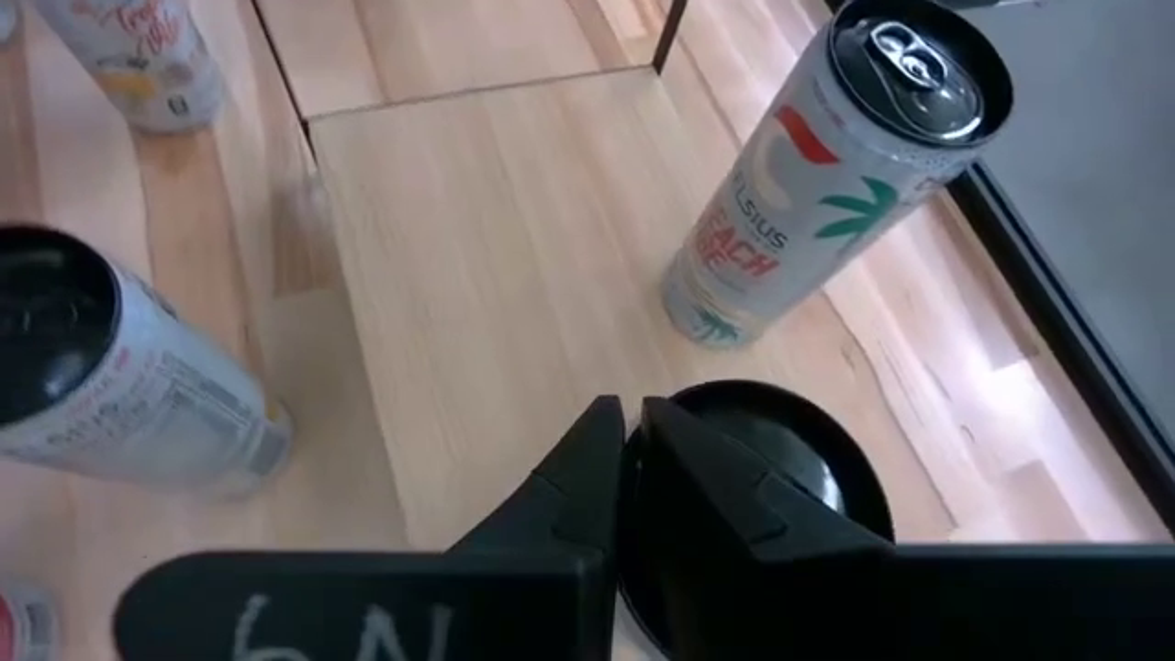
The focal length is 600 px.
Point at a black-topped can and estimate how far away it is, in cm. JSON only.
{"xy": [891, 107], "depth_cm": 15.5}
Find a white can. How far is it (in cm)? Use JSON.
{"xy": [133, 406], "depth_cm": 15.7}
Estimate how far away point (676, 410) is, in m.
0.098
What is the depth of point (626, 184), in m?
0.319
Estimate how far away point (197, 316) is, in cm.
30.1
